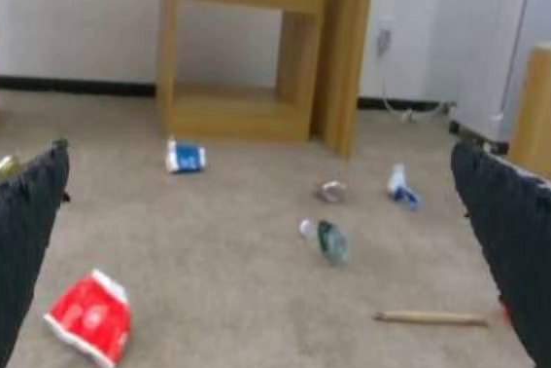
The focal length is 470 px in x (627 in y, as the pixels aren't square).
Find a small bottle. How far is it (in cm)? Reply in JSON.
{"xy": [331, 241], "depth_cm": 109.0}
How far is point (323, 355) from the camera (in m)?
0.857
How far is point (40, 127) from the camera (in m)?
1.667
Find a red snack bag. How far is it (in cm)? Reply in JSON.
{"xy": [88, 316], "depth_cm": 81.0}
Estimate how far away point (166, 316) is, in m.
0.899
